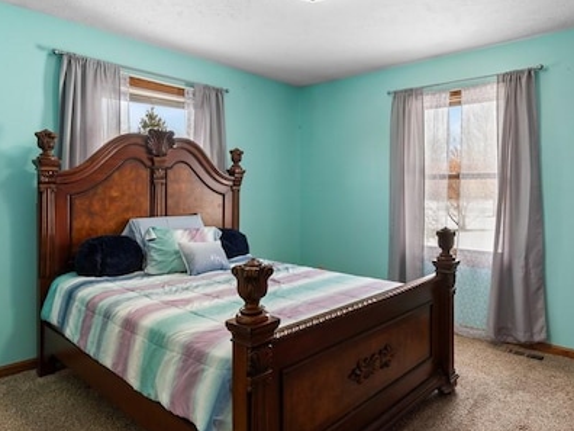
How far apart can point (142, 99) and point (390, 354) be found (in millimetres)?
2905

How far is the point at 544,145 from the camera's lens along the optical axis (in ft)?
10.3

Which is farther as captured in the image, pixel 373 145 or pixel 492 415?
pixel 373 145

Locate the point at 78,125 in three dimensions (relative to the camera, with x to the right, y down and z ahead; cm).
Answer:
(-155, -69, 322)

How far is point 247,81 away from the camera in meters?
4.40

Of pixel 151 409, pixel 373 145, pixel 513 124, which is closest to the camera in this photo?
pixel 151 409

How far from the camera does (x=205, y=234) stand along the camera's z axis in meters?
3.44

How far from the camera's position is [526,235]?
10.4 feet

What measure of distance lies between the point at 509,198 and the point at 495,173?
27cm

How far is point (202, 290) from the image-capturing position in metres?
2.62

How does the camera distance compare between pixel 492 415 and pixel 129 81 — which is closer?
pixel 492 415

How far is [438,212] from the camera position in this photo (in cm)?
376

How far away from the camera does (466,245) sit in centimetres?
360

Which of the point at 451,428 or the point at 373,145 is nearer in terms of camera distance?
the point at 451,428

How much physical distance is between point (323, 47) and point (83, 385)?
123 inches

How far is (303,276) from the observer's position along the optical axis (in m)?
2.99

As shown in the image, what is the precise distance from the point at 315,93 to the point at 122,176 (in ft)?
8.03

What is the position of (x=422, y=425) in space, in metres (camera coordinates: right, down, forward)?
(0.75, 1.14, 2.29)

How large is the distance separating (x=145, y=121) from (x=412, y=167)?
8.02 feet

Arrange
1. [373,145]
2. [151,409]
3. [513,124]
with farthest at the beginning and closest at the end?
1. [373,145]
2. [513,124]
3. [151,409]

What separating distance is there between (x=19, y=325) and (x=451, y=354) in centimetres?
298

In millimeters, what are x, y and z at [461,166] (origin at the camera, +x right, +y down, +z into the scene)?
(1588, -450, 3577)

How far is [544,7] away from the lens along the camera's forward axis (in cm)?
259
